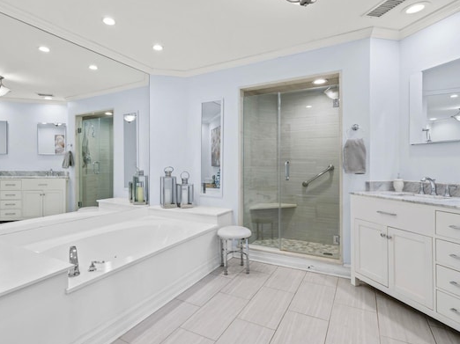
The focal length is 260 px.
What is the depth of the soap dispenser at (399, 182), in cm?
256.1
